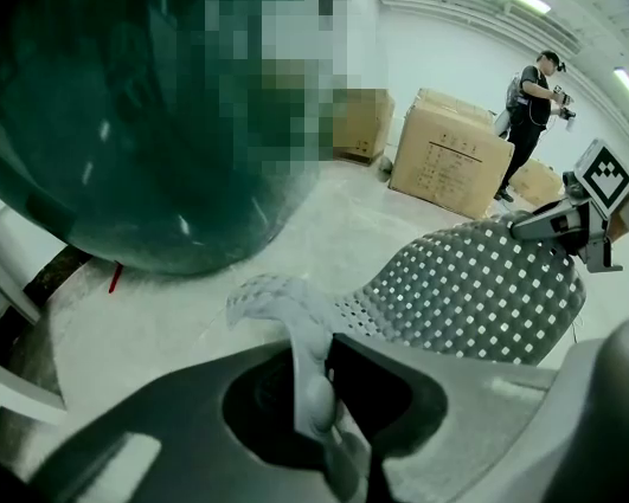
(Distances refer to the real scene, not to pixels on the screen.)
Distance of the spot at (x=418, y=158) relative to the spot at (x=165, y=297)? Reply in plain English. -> They're about 1.107 metres apart.
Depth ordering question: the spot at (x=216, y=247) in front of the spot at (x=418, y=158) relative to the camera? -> yep
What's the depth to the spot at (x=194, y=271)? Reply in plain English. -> The spot at (x=194, y=271) sits about 0.391 metres away.
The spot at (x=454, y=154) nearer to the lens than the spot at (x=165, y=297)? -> nope
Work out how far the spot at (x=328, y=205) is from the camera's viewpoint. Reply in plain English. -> The spot at (x=328, y=205) sits about 0.713 metres away.
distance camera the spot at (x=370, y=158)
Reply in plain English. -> It's roughly 1.151 metres from the lens.
